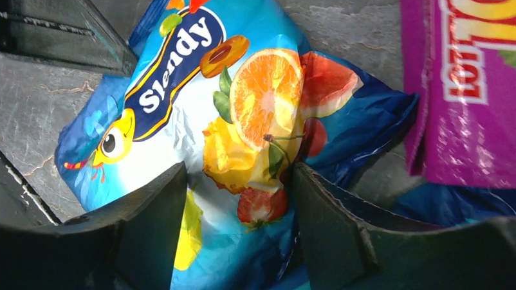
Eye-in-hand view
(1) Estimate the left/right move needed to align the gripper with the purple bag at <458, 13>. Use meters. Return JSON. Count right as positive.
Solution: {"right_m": 0.084}
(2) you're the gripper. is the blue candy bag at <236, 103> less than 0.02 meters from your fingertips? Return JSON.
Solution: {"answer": false}
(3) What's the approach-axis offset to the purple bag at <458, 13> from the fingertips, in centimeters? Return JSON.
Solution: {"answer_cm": 2.2}
